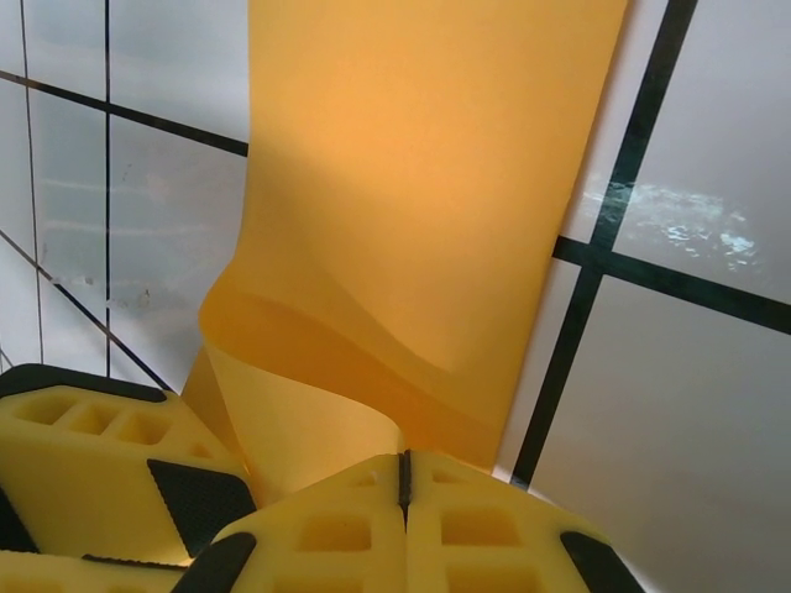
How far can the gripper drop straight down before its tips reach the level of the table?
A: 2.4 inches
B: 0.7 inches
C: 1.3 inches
B
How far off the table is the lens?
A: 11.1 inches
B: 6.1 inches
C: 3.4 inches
C
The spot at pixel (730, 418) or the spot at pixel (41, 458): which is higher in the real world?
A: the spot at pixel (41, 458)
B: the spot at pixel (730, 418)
A
